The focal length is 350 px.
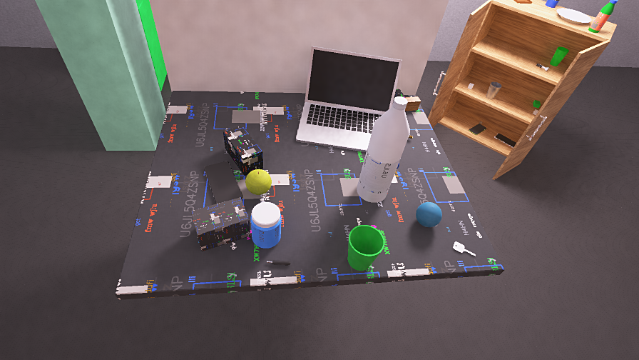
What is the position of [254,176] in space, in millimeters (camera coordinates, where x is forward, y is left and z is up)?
(919, 170, 10)

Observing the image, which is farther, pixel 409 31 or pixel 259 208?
pixel 409 31

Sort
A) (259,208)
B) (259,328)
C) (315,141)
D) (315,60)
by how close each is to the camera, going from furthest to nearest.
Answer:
(259,328), (315,60), (315,141), (259,208)

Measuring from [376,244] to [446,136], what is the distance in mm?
2014

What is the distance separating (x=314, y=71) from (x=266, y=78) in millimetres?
190

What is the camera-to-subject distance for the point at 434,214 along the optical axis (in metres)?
0.90

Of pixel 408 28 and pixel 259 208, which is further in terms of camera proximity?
pixel 408 28

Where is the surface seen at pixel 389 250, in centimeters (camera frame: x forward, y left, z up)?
(88.2, -17.7, -17.7)

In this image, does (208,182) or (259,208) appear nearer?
(259,208)

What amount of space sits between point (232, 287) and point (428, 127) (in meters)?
0.86

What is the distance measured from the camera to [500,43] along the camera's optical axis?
7.752ft

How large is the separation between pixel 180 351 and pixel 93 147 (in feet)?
4.67

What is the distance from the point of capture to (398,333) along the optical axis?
62.87 inches

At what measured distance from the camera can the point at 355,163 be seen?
1080mm

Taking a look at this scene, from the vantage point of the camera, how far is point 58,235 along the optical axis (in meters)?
1.75

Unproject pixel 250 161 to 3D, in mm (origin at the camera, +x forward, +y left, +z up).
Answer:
(975, 192, 51)

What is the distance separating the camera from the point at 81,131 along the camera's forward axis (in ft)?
7.41

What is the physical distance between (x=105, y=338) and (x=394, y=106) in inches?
59.14

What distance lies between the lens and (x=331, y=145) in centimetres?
111.4

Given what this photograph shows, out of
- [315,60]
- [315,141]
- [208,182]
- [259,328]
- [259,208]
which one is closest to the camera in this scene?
[259,208]

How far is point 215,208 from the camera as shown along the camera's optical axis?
32.56 inches

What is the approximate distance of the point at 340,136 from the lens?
114.1cm

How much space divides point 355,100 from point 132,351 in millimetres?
1346
